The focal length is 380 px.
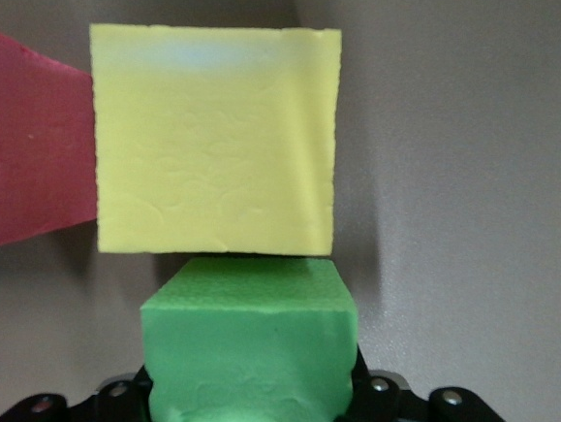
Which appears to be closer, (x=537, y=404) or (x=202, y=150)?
(x=202, y=150)

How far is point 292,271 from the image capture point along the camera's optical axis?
0.140 m

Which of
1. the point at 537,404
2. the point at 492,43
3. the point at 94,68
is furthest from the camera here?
the point at 537,404

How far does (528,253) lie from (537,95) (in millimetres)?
66

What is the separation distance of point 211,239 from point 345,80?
91 millimetres

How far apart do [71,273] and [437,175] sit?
0.163 meters

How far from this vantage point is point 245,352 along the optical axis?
0.102 m

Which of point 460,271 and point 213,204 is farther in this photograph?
point 460,271

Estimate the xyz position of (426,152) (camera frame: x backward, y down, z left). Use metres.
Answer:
(-0.154, -0.024, -0.060)

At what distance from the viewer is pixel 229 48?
9.3 centimetres

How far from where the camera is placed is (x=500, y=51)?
0.485 feet

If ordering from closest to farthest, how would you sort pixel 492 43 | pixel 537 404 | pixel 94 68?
pixel 94 68 < pixel 492 43 < pixel 537 404

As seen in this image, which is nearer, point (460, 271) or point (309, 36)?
point (309, 36)

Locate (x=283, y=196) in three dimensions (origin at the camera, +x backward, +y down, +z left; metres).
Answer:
(-0.097, -0.004, -0.001)

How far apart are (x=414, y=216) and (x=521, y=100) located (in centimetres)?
6.4

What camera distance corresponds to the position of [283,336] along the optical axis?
102 mm

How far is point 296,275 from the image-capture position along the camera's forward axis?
0.135m

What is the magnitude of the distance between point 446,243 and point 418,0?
0.325ft

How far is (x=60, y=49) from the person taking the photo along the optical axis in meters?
0.151

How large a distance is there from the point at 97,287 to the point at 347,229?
11.2 centimetres

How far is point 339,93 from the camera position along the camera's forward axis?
0.151 m

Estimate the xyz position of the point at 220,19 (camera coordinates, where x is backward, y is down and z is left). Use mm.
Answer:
(-148, -76, 24)

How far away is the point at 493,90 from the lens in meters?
0.150
